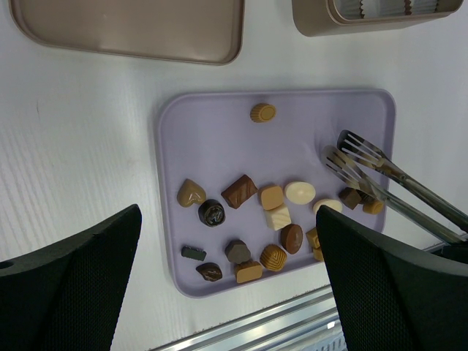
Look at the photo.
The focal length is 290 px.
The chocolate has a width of 2.3 centimetres.
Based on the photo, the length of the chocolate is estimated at 3.6 centimetres.
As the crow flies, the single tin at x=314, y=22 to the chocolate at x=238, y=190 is 18.4 centimetres.
